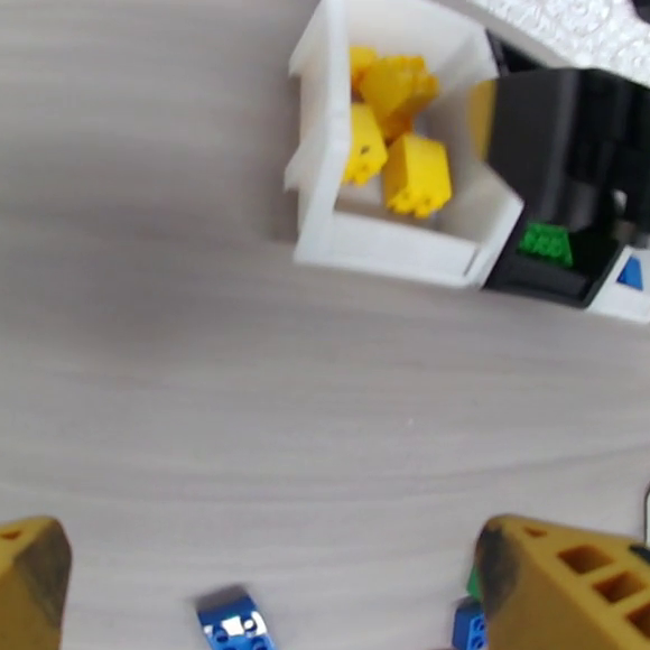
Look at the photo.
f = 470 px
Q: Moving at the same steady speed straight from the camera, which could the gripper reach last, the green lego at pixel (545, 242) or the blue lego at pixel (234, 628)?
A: the green lego
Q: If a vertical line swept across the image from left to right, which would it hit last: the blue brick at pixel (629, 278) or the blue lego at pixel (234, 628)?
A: the blue brick
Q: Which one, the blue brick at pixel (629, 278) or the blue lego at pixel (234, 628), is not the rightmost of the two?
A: the blue lego
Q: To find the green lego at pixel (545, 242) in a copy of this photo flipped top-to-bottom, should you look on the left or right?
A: right
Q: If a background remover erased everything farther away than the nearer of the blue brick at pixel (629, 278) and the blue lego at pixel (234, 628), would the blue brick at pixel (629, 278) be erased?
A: yes
